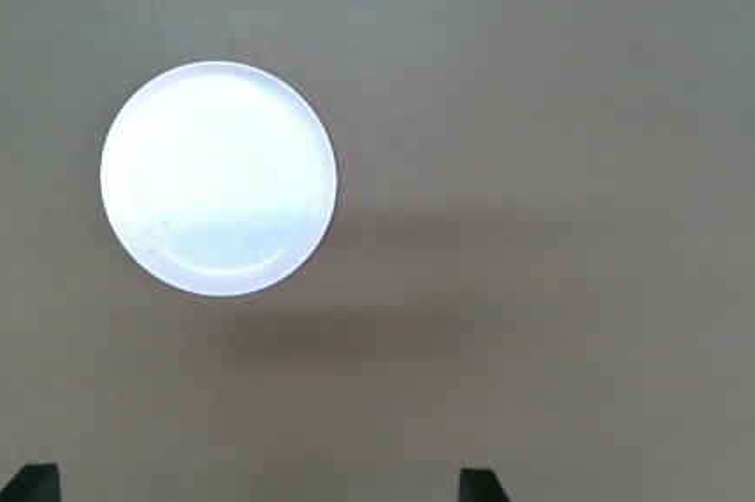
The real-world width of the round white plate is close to 0.186 m.
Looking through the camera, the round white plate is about 0.547 m away.
